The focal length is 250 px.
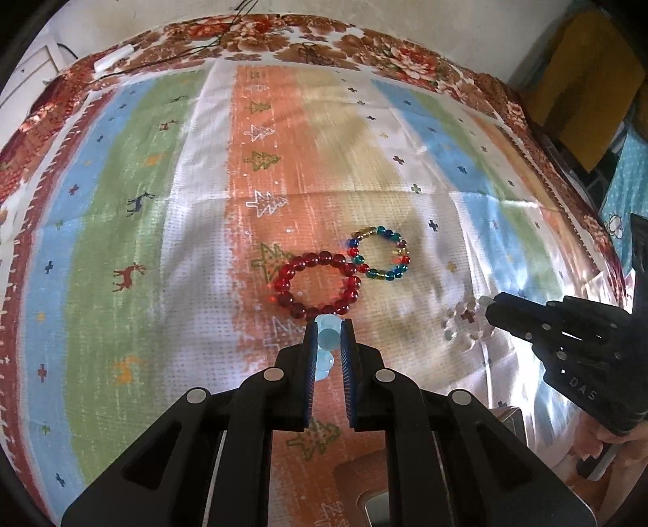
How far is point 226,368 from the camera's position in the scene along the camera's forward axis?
0.164 metres

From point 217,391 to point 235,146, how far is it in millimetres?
272

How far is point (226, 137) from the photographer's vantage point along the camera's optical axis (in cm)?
27.6

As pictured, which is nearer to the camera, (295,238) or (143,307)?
(143,307)

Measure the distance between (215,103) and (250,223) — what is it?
25.9 centimetres

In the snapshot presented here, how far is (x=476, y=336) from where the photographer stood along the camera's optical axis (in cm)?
22.9

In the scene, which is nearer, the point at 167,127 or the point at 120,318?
the point at 120,318

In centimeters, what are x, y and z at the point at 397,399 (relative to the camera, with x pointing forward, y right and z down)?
(6.5, 2.1, 4.0)

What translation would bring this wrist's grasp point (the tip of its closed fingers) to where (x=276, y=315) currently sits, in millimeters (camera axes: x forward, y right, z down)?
(65, -42, 3)

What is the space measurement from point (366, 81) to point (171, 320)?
0.607m

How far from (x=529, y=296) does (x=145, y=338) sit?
1.539ft

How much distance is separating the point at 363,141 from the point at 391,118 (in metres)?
0.126

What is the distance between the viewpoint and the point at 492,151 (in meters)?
0.486

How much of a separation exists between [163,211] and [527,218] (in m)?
0.598

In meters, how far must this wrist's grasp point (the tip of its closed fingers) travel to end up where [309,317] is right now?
0.072

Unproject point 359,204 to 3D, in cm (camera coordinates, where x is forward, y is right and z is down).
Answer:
(27.0, 3.4, -7.0)

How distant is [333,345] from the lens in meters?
0.134

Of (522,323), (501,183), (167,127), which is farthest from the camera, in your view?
(501,183)

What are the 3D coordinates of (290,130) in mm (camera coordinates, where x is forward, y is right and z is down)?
(308, -52, -192)

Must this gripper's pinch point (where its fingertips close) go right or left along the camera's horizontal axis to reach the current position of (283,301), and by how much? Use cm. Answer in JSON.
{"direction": "left", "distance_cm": 3.7}

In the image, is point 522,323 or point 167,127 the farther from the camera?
point 167,127

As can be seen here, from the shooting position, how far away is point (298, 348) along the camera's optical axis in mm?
98

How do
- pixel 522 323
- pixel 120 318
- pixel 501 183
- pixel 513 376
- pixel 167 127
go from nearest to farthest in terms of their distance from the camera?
pixel 522 323 < pixel 120 318 < pixel 513 376 < pixel 167 127 < pixel 501 183

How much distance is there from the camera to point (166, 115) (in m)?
0.274

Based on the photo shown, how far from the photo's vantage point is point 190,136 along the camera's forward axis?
26.4 cm

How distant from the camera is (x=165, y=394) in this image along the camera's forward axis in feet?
0.456

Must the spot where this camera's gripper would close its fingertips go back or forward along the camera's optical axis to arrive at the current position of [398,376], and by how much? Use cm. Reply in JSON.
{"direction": "back", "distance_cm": 5.5}
